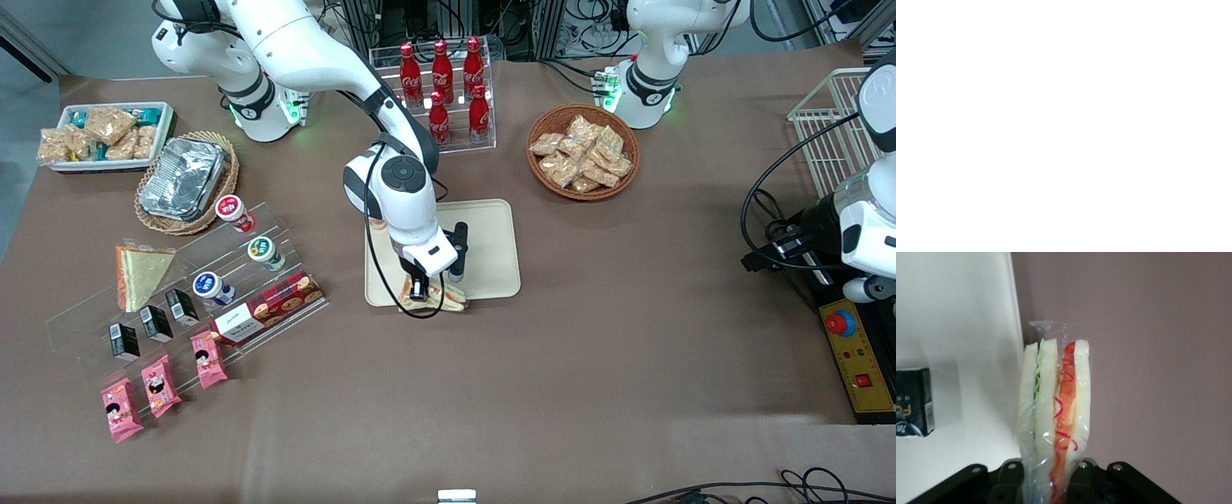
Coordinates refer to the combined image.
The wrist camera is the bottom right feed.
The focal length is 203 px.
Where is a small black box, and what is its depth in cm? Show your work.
Position in the image: (913, 402)
Edges: (915, 368), (915, 436)
Span in pixels = 436 - 368 = 68 px
Actual span ≈ 7.2 cm
Distance = focal length · actual span / span in pixels = 203 · 7.2 / 68 = 21.5 cm
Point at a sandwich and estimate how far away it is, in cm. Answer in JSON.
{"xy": [1055, 422], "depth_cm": 12.0}
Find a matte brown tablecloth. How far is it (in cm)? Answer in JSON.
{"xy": [1158, 357], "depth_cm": 30.5}
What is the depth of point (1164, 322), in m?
0.301
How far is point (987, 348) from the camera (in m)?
0.245
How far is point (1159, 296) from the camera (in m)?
0.295
